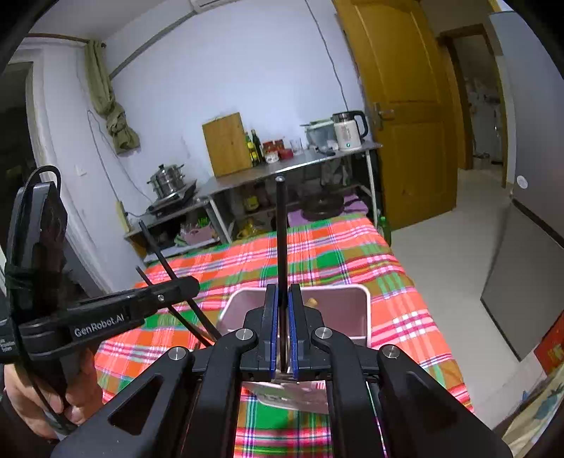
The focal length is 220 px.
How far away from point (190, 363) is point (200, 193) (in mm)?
1358

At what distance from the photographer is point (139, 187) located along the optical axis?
151.3cm

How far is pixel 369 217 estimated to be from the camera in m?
1.408

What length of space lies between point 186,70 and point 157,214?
1.120 metres

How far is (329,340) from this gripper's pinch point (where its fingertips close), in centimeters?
5.8

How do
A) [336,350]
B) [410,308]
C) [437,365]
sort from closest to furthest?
[336,350] → [437,365] → [410,308]

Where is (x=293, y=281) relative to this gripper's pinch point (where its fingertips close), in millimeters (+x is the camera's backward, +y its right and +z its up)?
(-288, 26, -50)

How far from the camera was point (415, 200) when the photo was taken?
4.664 feet

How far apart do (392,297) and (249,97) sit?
1.573m

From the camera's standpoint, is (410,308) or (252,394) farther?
(410,308)

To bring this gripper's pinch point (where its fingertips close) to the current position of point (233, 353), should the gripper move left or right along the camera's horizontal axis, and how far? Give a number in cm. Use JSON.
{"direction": "left", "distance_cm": 1.7}

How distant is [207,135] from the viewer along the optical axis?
143.9 centimetres

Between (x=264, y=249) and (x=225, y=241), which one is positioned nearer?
(x=264, y=249)

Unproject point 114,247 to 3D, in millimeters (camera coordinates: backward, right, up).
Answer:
(-1161, -1123, -73)

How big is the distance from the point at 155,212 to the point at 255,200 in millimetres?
726

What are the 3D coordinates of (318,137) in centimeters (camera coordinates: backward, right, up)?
(-134.5, 26.1, 66.9)

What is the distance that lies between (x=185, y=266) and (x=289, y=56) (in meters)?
1.567

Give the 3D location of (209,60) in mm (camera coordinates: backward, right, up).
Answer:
(-1162, -527, 1320)

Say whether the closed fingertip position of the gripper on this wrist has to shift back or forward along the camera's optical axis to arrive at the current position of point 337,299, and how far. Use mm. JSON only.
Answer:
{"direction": "forward", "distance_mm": 75}

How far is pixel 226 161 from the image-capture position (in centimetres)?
151.1

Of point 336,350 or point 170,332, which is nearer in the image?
point 336,350

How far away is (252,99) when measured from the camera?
1350 millimetres

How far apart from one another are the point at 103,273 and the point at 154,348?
1134 millimetres

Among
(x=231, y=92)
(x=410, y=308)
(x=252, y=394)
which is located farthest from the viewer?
(x=231, y=92)

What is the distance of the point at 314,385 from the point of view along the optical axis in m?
0.153

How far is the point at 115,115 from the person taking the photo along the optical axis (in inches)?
44.59

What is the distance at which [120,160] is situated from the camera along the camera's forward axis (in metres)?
1.344
